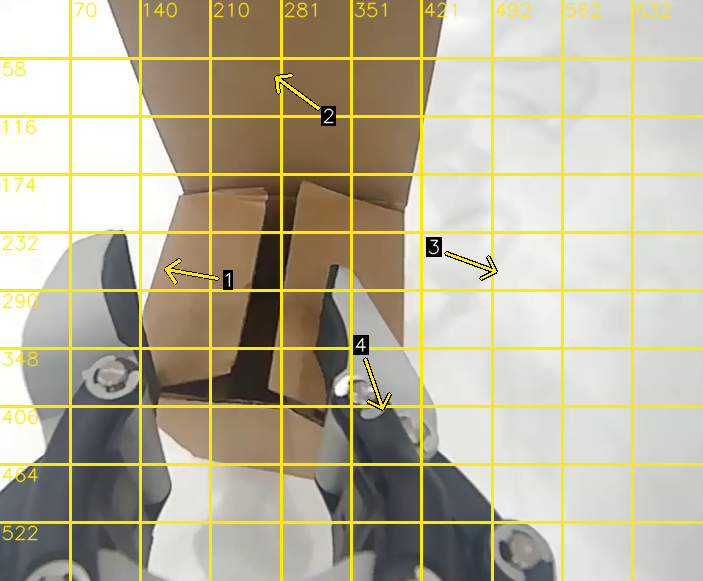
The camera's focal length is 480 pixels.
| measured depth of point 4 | 0.092 m |
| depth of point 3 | 0.252 m |
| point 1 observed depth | 0.143 m |
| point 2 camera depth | 0.116 m |
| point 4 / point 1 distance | 0.086 m |
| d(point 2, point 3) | 0.167 m |
